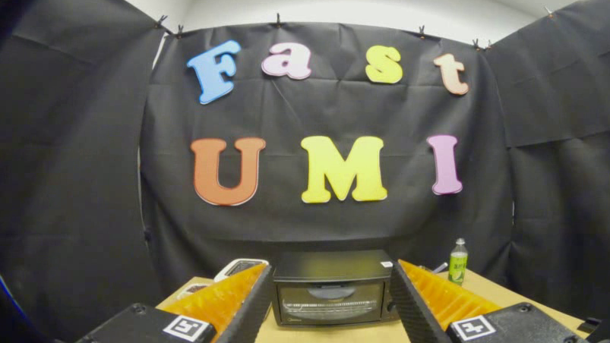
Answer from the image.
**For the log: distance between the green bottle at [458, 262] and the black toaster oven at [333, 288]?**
about 18.4 inches

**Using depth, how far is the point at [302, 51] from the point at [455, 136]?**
about 34.4 inches

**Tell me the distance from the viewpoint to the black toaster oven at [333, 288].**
about 19.5 inches

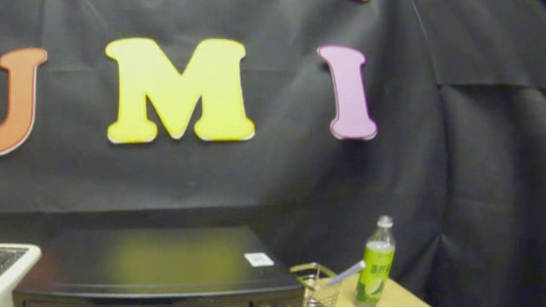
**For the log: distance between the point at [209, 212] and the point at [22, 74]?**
about 23.6 inches

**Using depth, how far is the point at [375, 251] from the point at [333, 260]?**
about 12.2 inches

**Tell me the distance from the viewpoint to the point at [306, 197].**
about 32.1 inches

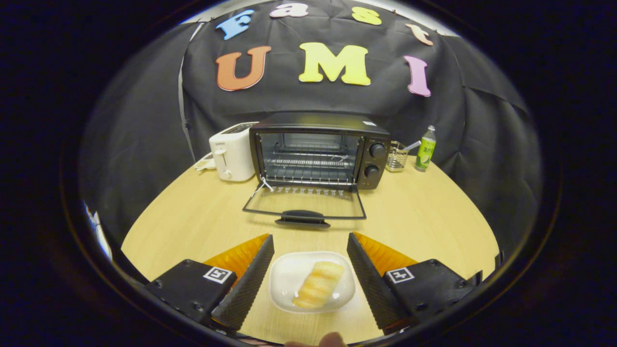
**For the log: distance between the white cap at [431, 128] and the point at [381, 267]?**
about 24.2 inches

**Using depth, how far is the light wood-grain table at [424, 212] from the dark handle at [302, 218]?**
about 13.1 inches

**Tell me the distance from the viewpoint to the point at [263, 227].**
about 12.2 inches

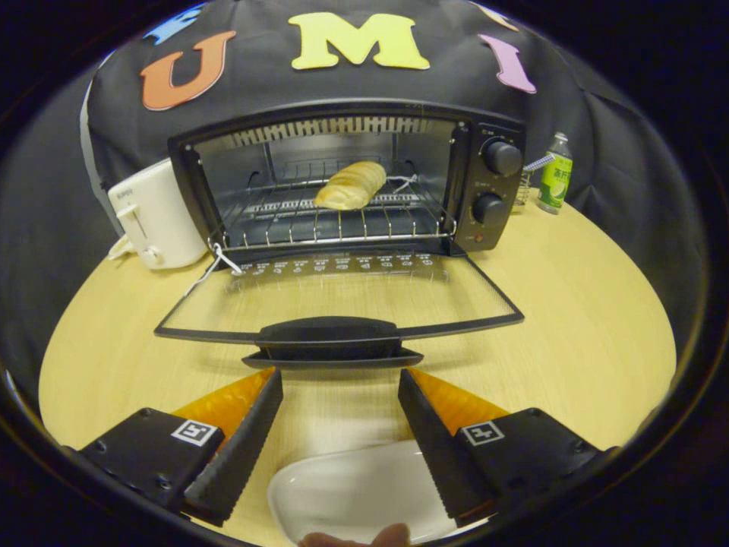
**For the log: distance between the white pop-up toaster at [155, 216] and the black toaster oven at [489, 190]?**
about 14.8 inches

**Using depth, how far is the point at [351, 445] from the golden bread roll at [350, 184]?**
about 9.5 inches

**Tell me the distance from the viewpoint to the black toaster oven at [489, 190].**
about 8.1 inches

